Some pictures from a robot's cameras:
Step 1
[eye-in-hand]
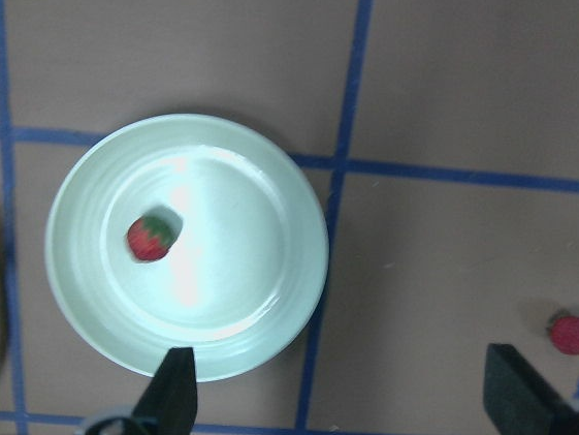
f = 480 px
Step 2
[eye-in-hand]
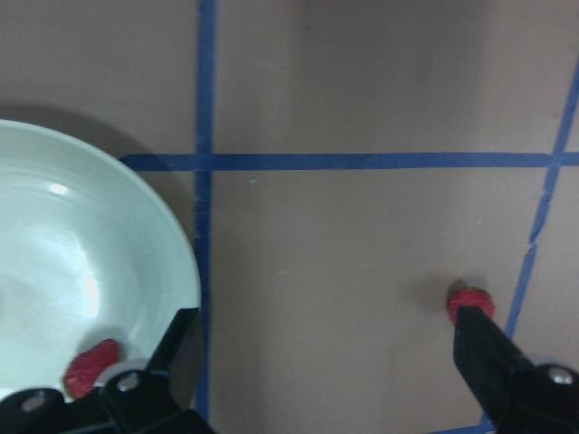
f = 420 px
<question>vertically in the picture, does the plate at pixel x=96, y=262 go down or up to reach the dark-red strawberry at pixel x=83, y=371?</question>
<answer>down</answer>
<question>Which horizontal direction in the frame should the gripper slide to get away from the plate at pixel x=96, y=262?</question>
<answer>right</answer>
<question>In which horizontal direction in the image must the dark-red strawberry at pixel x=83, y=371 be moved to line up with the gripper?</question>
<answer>right</answer>
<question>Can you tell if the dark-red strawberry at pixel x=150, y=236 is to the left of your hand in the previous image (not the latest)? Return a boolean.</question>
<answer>true</answer>
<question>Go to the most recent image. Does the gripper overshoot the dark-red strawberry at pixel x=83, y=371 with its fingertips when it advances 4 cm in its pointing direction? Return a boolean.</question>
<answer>false</answer>
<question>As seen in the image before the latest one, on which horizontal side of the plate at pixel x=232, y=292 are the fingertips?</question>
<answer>right</answer>
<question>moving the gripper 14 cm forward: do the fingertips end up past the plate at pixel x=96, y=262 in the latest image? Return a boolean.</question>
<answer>true</answer>
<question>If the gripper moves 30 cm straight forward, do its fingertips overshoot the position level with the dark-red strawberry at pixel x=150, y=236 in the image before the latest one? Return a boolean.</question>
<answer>true</answer>
